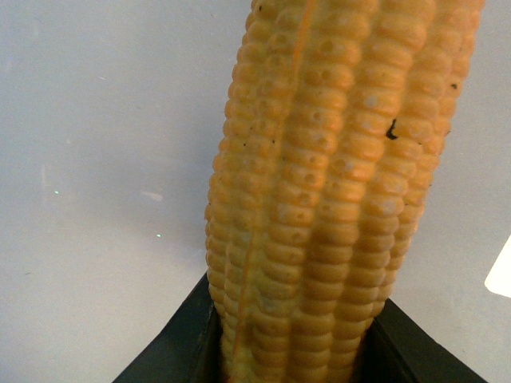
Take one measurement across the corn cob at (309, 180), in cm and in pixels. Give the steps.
Actual span ≈ 4.5 cm
Edge pixels: (214, 158), (423, 206)
Span in the image = √((423 − 214)² + (206 − 158)²) = 214 px
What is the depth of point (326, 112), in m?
0.06
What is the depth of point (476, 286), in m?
0.14
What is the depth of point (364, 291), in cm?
6.3
